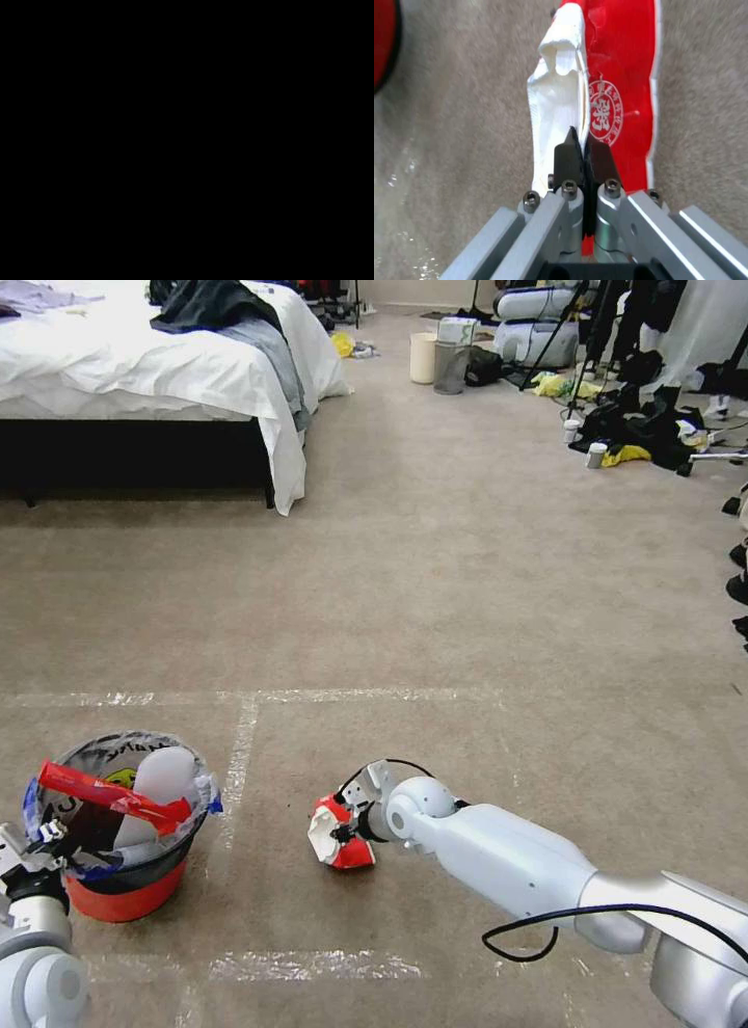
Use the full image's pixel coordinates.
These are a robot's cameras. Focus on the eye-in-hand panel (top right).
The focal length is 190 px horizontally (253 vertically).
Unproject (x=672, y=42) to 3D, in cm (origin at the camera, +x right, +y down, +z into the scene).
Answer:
(10.9, -7.3, 18.5)

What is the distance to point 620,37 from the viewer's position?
0.528 ft

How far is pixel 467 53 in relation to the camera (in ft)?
0.91

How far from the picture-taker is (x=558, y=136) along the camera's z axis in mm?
151

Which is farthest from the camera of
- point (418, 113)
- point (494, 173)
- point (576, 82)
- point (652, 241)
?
point (418, 113)

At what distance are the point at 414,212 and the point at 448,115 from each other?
12.1 cm

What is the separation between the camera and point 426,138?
29.1 cm

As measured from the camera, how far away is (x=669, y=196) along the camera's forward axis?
174 mm

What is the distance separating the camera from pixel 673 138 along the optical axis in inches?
6.99

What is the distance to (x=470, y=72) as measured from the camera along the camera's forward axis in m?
0.27

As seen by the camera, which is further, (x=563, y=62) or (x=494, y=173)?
(x=494, y=173)

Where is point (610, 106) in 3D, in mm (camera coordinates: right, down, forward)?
(42, -22, 164)

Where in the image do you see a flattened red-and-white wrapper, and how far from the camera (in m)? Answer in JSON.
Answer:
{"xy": [616, 77], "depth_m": 0.163}

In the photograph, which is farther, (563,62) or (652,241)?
(563,62)

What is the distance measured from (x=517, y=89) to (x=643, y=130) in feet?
0.51

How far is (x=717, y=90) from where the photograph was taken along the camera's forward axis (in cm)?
16.9

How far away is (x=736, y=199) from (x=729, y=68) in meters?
0.09

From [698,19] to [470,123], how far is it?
0.28 m
